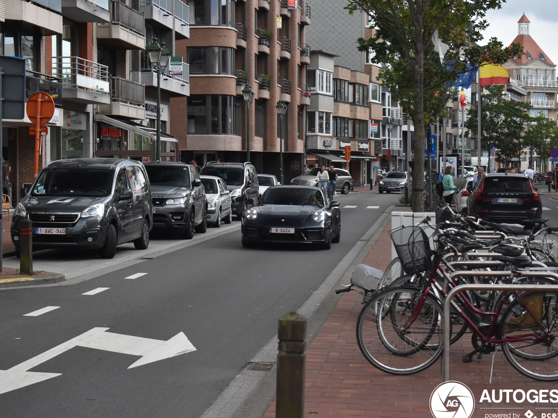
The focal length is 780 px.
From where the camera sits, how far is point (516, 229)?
7.92 meters

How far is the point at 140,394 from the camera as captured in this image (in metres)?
5.81

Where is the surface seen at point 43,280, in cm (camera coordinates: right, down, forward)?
(-346, 105, 1138)

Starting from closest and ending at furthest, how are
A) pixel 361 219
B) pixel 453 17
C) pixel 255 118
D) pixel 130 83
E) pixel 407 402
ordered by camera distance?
pixel 407 402
pixel 453 17
pixel 361 219
pixel 130 83
pixel 255 118

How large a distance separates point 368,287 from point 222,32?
43.1 m

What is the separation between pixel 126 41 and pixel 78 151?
574cm

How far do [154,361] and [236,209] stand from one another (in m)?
19.7

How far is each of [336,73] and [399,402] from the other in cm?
7081

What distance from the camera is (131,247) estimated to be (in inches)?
680

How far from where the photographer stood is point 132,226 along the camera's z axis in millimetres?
15618

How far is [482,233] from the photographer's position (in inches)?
326

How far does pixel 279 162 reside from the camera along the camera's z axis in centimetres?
6269

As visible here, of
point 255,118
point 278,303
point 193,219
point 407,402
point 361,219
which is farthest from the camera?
point 255,118

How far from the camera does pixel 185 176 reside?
19962 mm

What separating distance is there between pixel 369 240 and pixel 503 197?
12.3 feet

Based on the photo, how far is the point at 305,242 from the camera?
1640cm

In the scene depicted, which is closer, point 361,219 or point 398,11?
point 398,11

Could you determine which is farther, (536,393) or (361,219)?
(361,219)

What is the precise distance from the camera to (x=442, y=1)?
14578 mm

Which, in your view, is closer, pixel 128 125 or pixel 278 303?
pixel 278 303

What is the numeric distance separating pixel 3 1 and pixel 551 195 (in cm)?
3893

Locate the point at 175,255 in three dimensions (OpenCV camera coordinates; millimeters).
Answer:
(-2048, 927, 15329)

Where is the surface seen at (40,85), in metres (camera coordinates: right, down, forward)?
(-8.04, -4.17, 26.07)
